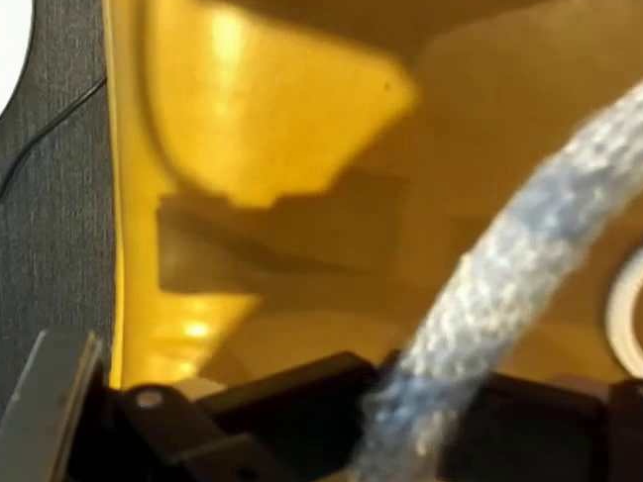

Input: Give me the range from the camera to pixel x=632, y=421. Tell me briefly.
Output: Roughly 0.112m.
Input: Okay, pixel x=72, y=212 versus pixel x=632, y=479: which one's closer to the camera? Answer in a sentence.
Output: Pixel x=632, y=479 is nearer.
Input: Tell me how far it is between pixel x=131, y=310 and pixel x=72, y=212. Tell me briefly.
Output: Looks like 0.869m.
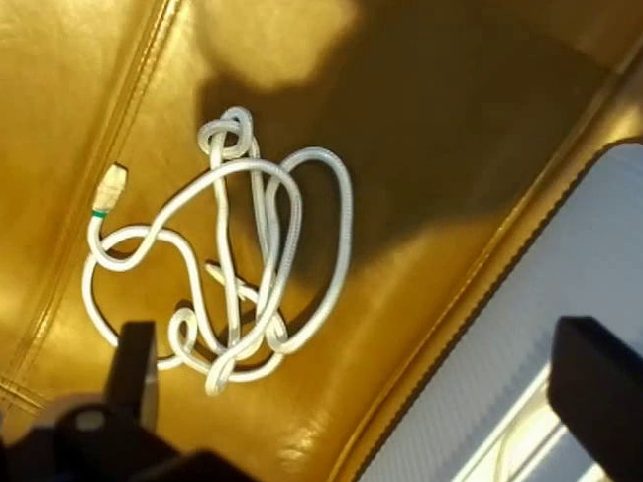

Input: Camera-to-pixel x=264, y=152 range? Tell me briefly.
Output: Depth: 0.404m.
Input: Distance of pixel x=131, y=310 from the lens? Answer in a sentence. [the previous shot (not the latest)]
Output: The depth is 0.236m.
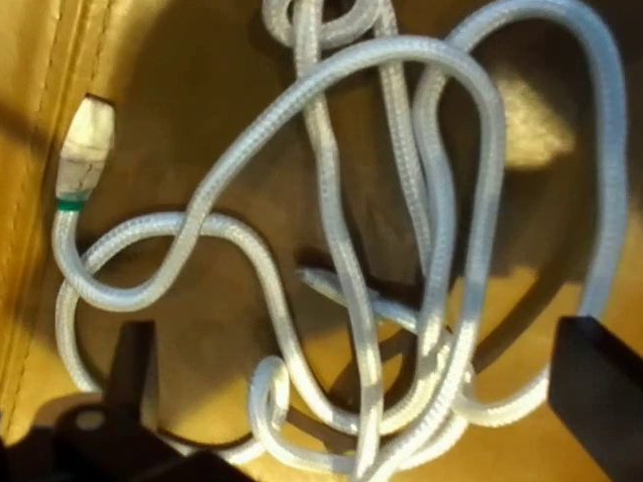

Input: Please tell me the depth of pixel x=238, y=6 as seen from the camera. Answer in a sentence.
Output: I'd estimate 0.186m.
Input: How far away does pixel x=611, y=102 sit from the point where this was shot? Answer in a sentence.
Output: I'd estimate 0.198m.
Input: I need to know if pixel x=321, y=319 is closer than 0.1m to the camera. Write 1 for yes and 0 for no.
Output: 0
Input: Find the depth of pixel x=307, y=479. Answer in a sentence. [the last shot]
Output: That's 0.240m.
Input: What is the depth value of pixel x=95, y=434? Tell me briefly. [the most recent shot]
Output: About 0.107m.
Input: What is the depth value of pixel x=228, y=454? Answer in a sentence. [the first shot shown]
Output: That's 0.096m.
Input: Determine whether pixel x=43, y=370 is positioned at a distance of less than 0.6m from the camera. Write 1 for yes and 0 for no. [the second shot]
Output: 1
